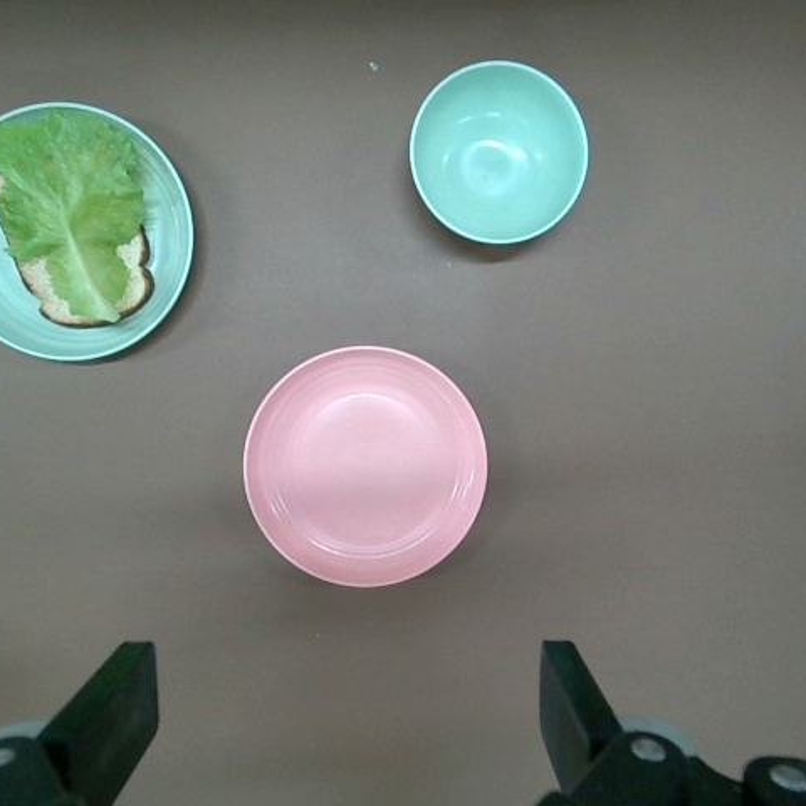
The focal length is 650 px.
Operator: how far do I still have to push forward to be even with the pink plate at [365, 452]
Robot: approximately 38.5 cm
